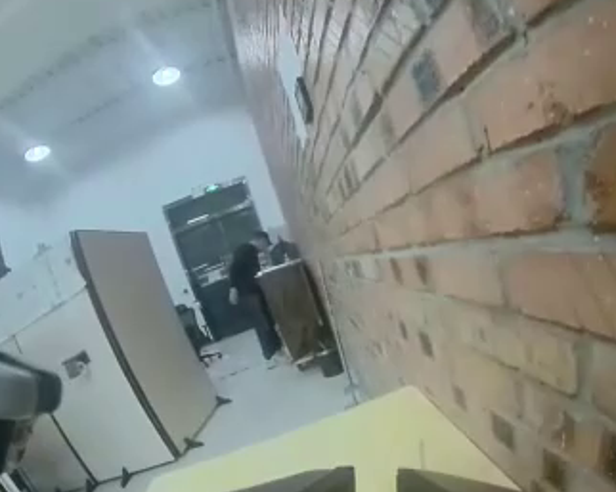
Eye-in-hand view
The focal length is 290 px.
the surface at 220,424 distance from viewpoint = 2258 mm
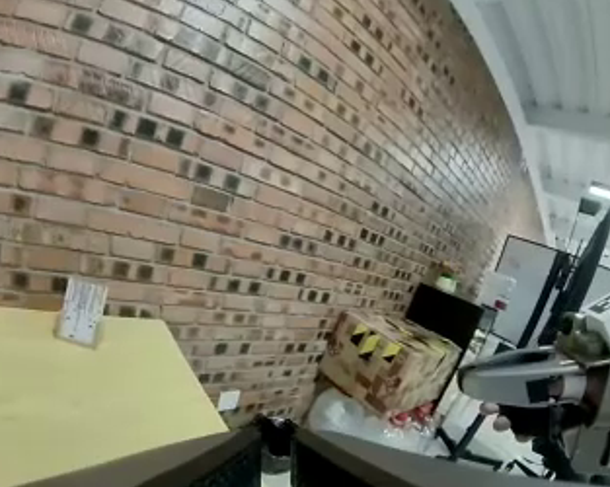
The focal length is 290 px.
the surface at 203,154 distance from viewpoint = 750 mm
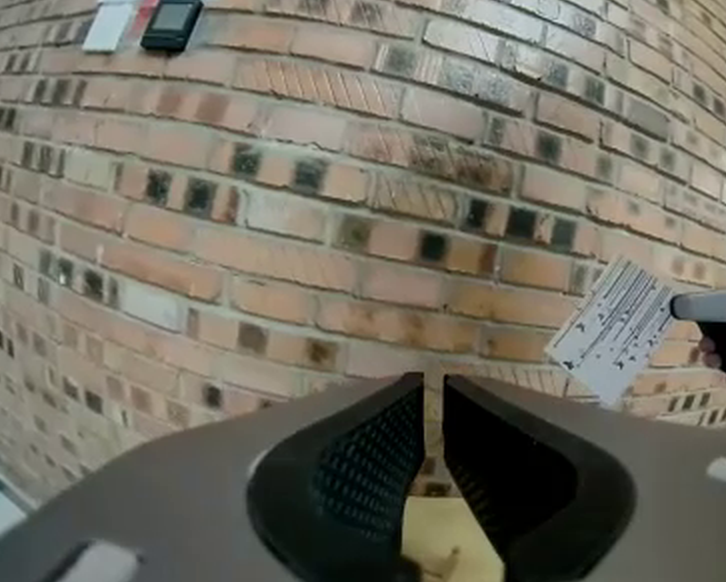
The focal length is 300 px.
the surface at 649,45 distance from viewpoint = 273 mm
